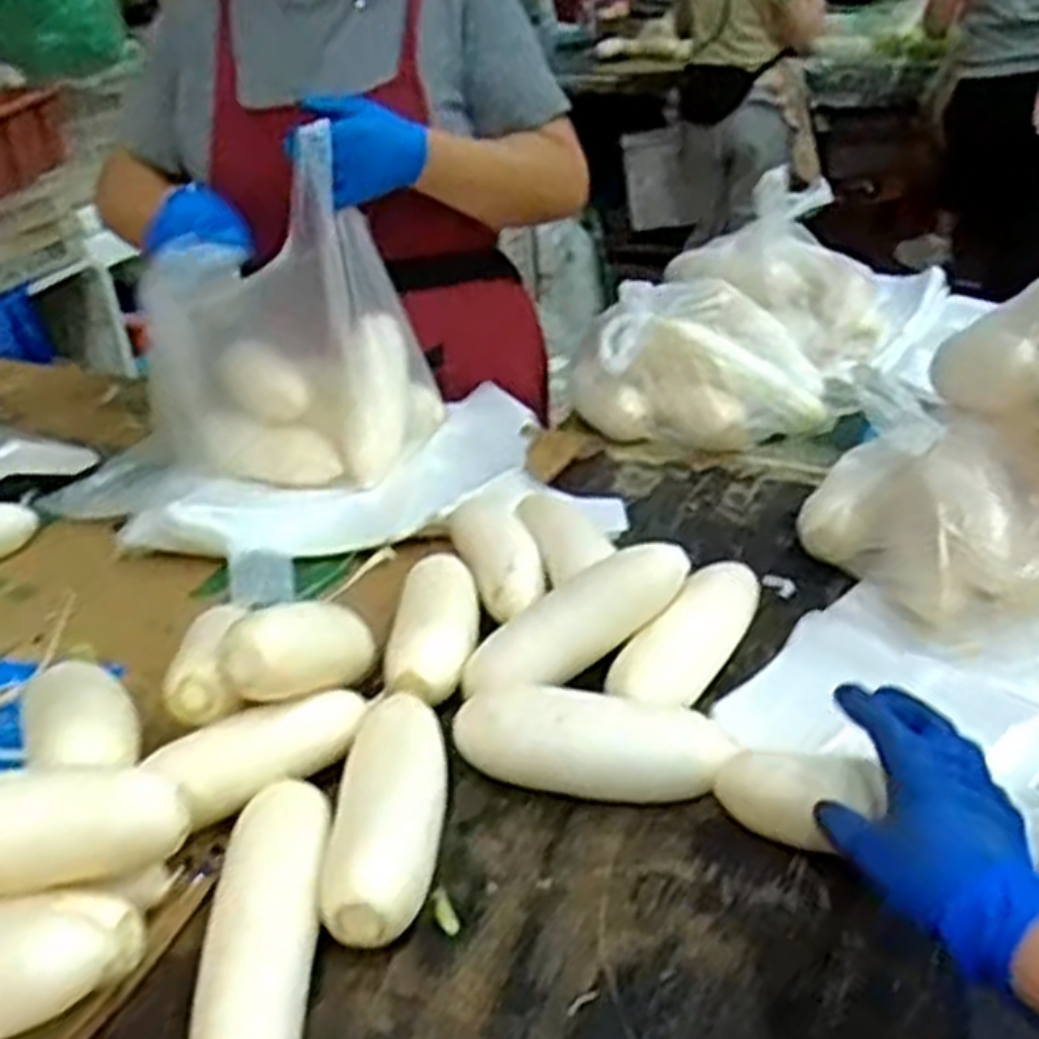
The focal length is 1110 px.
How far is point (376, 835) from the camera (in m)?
0.648
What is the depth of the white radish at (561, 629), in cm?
80.2
